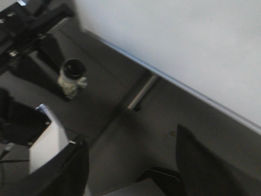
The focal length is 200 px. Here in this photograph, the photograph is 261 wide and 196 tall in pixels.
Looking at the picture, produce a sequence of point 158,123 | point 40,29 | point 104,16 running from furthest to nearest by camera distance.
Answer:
point 158,123 → point 104,16 → point 40,29

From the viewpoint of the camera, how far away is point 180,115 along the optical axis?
3.757 ft

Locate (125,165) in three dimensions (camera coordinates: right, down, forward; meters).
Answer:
(-0.024, 0.410, 1.146)

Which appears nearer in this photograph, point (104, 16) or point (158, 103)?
point (104, 16)

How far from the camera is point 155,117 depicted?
47.14 inches

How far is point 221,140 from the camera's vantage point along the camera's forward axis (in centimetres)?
101.1

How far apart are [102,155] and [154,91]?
0.507 meters

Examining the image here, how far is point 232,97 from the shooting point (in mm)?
386

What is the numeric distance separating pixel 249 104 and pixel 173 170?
744 mm

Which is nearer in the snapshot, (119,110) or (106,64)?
(106,64)

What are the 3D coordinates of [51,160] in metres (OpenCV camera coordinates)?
(-0.032, 0.028, 0.084)

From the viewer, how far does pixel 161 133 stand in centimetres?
113.9

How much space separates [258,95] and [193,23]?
0.167 meters

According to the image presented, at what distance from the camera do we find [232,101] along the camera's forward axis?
389 millimetres

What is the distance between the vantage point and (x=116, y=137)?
1248mm

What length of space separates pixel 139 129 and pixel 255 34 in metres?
0.967

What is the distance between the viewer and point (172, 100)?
1199 mm
